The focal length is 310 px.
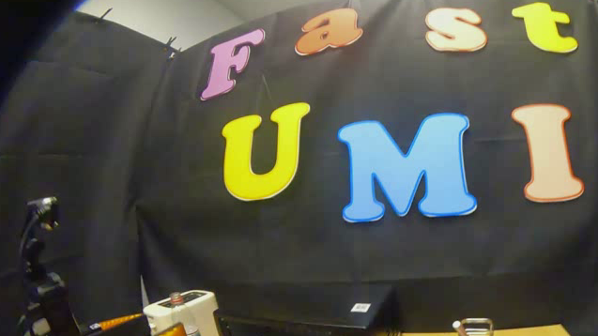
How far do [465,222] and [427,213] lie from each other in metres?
0.10

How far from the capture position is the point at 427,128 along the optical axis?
0.75 m

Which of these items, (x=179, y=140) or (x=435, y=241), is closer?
(x=435, y=241)

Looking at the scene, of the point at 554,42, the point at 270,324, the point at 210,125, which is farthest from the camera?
the point at 210,125

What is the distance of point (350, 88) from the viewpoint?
0.89m

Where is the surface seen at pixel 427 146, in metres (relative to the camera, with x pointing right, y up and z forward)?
(0.328, 0.072, 0.737)

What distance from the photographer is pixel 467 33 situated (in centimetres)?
76.9

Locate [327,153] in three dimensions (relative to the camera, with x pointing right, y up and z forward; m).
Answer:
(0.079, 0.047, 0.872)

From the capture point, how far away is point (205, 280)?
3.179ft

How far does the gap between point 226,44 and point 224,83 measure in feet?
0.83

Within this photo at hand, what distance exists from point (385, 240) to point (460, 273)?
0.728 ft

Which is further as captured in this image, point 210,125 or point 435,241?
point 210,125

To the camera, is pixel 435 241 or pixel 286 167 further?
pixel 286 167

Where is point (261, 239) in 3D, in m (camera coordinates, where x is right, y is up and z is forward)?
(-0.124, -0.242, 0.916)

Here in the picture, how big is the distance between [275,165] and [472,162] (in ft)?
1.89

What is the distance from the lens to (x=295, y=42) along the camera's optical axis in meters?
1.05

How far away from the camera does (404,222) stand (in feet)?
2.37

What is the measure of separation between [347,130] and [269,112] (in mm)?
299

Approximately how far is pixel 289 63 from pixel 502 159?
78.4 centimetres

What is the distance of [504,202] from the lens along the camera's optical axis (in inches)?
24.01

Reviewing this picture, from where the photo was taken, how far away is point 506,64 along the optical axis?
687 millimetres

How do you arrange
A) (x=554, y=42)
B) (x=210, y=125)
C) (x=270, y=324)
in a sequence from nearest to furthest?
(x=270, y=324), (x=554, y=42), (x=210, y=125)

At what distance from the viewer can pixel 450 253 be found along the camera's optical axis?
0.65 m
